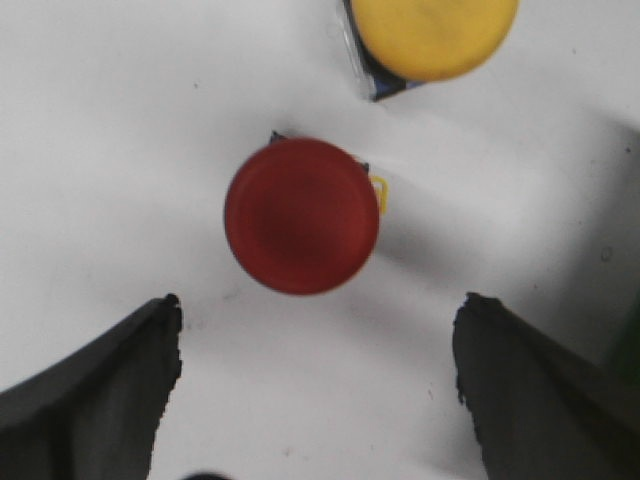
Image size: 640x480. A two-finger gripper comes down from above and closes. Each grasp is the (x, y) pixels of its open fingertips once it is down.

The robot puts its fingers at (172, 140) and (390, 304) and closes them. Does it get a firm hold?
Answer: Yes

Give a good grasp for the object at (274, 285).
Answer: [[201, 202], [404, 205]]

